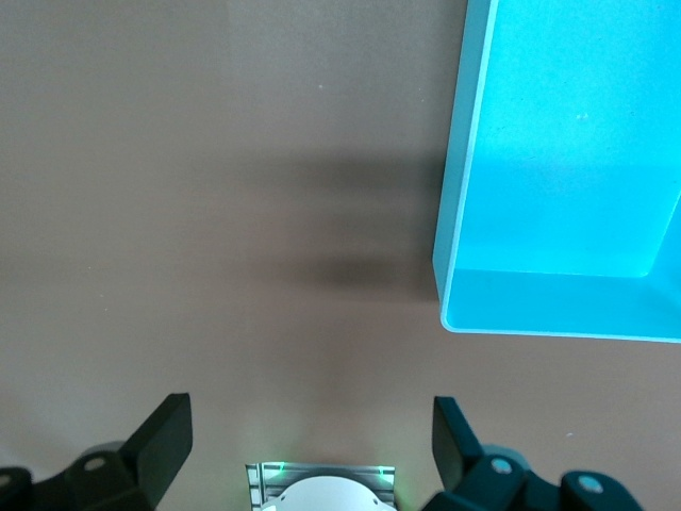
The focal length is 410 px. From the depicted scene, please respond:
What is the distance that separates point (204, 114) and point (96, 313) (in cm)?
25.7

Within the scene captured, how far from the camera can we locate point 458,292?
375 millimetres

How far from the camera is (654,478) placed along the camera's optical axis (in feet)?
1.746

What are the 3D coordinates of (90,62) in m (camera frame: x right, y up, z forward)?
(-0.215, 0.166, 0.348)

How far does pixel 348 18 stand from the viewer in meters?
0.330

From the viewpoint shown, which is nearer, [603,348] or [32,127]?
[32,127]

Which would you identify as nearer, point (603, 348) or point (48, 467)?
point (603, 348)

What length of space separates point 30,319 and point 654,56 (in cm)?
66.1

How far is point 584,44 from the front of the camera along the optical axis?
0.331 metres

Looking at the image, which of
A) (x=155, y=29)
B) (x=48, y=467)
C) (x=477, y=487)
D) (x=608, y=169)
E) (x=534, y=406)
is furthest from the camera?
(x=48, y=467)

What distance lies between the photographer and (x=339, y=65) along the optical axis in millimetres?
345

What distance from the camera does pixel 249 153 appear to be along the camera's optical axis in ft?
1.235

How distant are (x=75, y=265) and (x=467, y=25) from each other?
43.7cm

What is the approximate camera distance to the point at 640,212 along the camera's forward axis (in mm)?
386

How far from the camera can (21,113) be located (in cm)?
36.7

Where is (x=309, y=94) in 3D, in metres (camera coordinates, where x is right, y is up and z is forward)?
(-0.029, 0.140, 0.354)

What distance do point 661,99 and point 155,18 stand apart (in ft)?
1.404

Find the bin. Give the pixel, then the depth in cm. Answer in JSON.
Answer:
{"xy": [458, 213], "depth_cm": 29.3}
